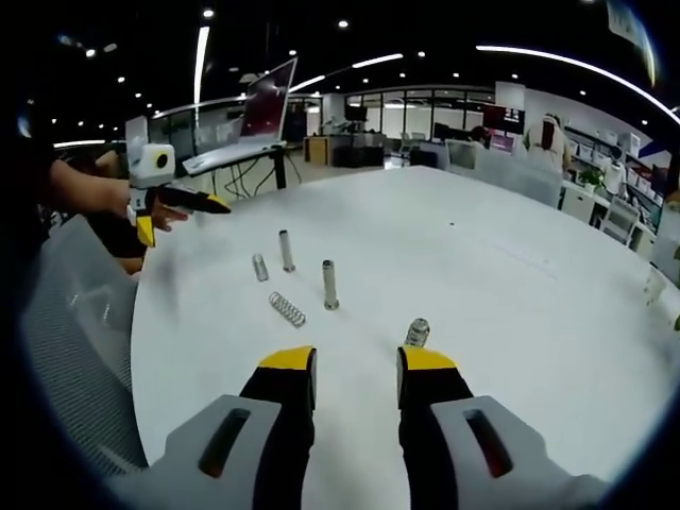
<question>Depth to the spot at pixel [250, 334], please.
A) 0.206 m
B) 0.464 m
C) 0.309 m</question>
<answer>A) 0.206 m</answer>
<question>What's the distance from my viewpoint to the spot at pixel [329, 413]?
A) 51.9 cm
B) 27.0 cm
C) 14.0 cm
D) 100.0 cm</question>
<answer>C) 14.0 cm</answer>
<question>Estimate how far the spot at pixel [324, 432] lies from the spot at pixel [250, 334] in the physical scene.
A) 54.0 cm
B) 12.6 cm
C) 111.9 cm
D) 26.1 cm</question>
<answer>B) 12.6 cm</answer>
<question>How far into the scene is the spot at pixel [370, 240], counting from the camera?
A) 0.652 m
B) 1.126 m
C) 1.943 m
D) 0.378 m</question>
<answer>D) 0.378 m</answer>
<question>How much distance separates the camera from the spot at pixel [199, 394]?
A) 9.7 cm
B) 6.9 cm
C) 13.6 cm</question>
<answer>C) 13.6 cm</answer>
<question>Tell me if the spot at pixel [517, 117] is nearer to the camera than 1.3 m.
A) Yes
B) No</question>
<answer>B) No</answer>
